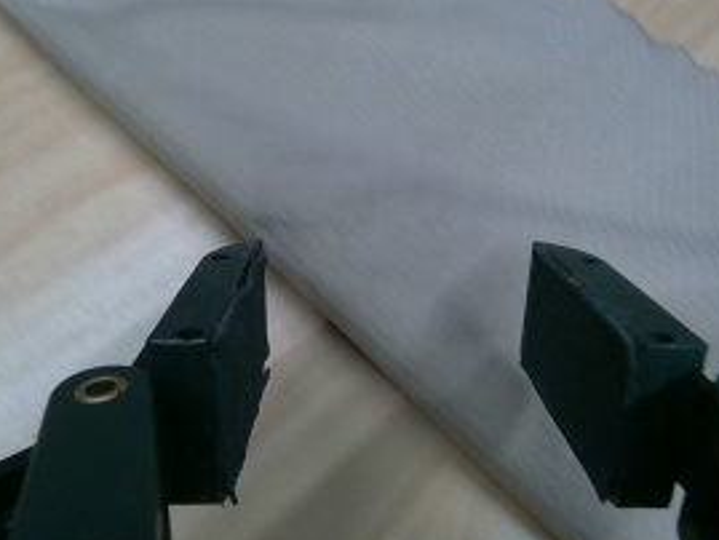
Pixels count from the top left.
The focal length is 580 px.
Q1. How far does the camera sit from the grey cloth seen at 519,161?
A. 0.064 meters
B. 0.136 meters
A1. B.

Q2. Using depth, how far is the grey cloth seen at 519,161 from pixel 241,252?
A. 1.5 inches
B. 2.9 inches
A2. B.

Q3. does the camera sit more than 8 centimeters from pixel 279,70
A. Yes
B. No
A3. A.

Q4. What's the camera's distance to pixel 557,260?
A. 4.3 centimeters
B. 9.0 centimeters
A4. B.

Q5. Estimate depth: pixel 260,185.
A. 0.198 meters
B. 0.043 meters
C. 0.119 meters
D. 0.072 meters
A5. C.

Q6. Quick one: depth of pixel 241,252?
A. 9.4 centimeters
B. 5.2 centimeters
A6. A.

